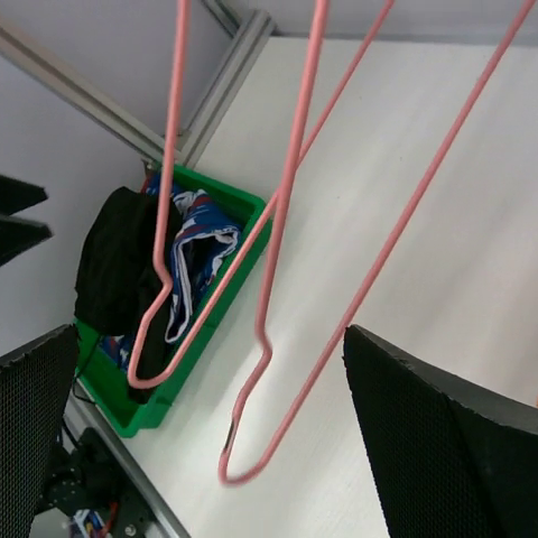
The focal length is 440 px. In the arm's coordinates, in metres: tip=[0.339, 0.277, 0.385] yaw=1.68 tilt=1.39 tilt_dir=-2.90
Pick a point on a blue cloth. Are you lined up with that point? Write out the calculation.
Blue cloth: at (210, 235)
Going straight down, the gripper lands at: (439, 435)
Gap right in the image ≈ -0.198 m
Gap up in the image ≈ 0.243 m
Image right, in the arm's axes = (cos(yaw), sin(yaw)) = (cos(1.68), sin(1.68)) = (-0.109, 0.994)
Image up, in the arm's axes = (-sin(yaw), cos(yaw)) = (-0.994, -0.109)
Move = gap right · image right + gap up · image up = -0.198 · (-0.109, 0.994) + 0.243 · (-0.994, -0.109) = (-0.220, -0.223) m
Target = tip + move = (0.339, 0.277) + (-0.220, -0.223) = (0.119, 0.054) m
Length of the move = √((-0.220)² + (-0.223)²) = 0.313 m
Lined up (within 0.02 m)? 0.313 ≥ 0.02, so no
